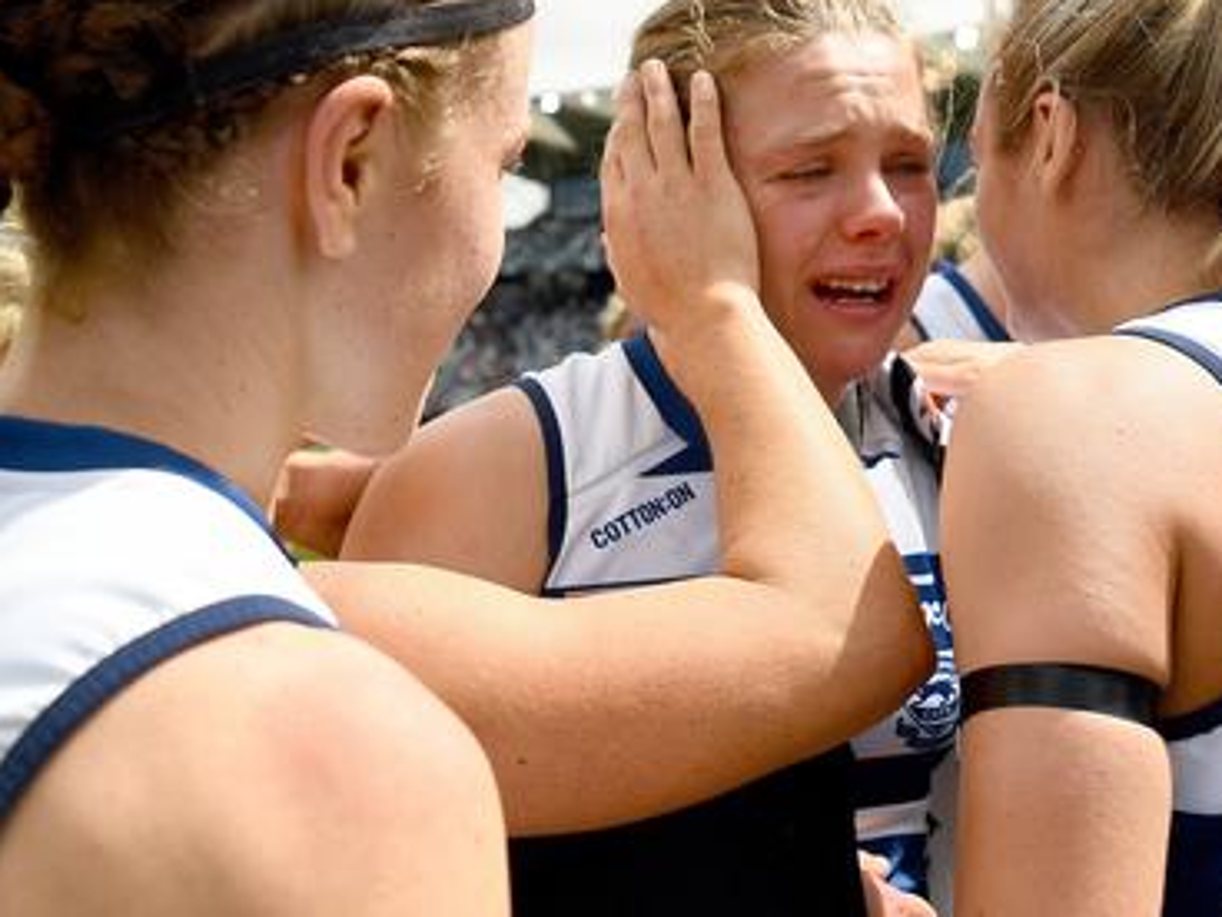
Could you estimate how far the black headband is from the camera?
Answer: ~88.6 centimeters
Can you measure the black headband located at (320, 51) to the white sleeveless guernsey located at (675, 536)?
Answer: ~47.1 centimeters
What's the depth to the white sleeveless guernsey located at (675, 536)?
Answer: ~130.3 centimeters
